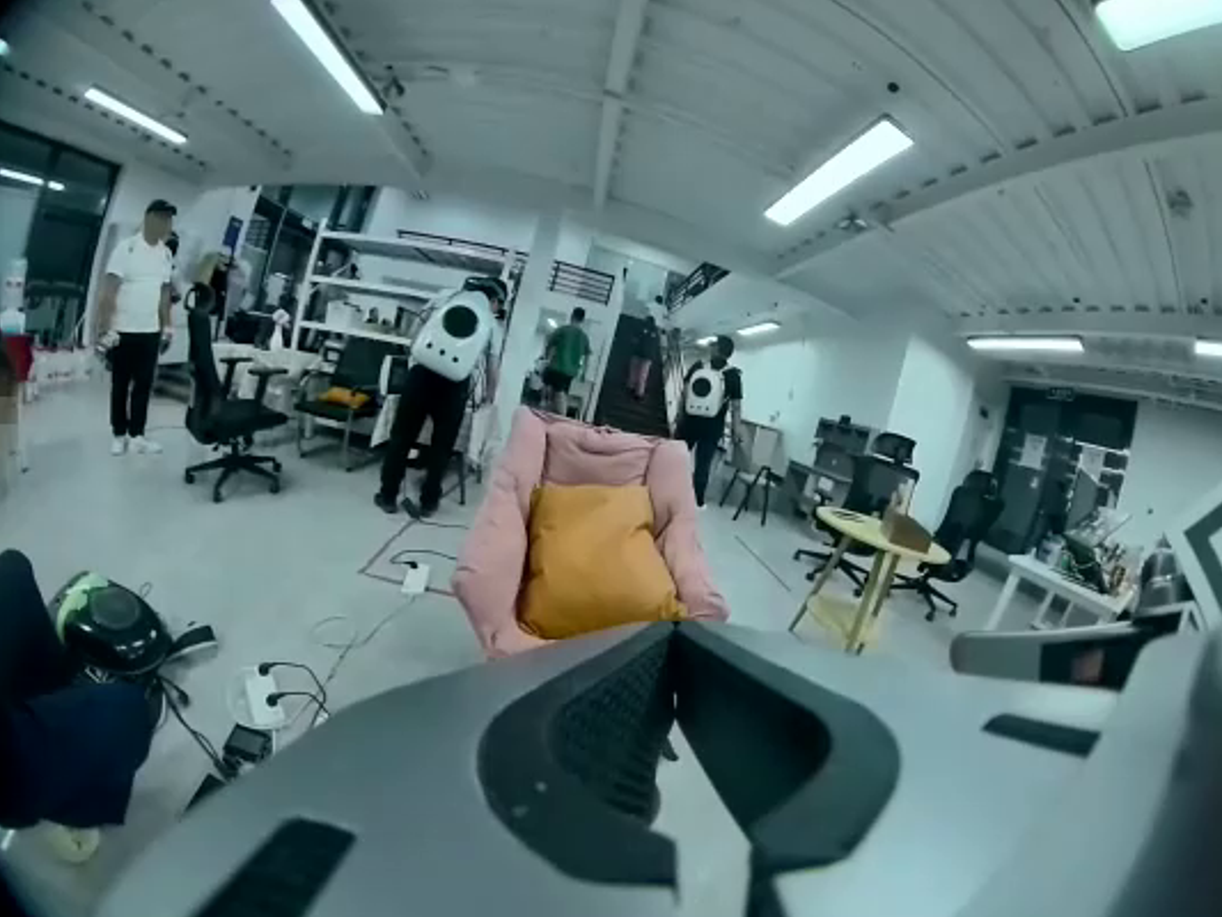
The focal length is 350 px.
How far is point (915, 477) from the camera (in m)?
2.16
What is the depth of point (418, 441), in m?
1.82
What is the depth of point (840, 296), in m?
3.85
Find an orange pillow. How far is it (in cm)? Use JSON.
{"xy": [594, 565], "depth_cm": 79.4}
